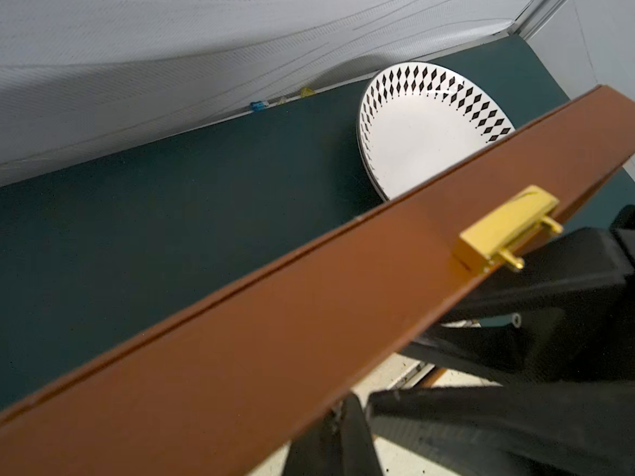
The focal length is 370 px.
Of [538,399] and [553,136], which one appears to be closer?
[538,399]

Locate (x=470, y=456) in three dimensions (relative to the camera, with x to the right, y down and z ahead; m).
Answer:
(0.046, 0.061, 0.115)

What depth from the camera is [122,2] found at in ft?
0.689

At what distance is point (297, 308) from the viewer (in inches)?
2.98

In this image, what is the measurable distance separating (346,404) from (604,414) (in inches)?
2.43

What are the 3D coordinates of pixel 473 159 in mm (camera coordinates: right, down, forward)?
(49, -23, 111)

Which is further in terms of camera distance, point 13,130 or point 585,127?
point 13,130

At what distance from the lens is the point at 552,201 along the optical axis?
0.093m

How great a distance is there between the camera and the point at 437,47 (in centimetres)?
47.1

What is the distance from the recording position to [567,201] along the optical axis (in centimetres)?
10.2

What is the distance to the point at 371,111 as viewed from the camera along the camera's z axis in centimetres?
35.3

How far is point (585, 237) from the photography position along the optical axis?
4.71 inches

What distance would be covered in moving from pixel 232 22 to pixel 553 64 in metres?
0.534

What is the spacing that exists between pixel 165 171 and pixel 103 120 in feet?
0.180

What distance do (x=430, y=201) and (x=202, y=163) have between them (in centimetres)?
25.7

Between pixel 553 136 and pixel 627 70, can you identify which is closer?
pixel 553 136

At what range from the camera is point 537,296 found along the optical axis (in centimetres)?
11.5

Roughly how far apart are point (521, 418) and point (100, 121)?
0.309 meters

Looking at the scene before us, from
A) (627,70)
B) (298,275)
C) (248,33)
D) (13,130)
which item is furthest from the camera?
(627,70)

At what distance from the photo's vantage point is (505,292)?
11.9 centimetres

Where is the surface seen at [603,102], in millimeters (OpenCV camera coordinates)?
(117, -52, 141)

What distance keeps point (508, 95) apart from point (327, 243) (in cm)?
50.4

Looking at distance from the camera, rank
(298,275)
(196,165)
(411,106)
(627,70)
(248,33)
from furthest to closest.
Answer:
1. (627,70)
2. (411,106)
3. (196,165)
4. (248,33)
5. (298,275)
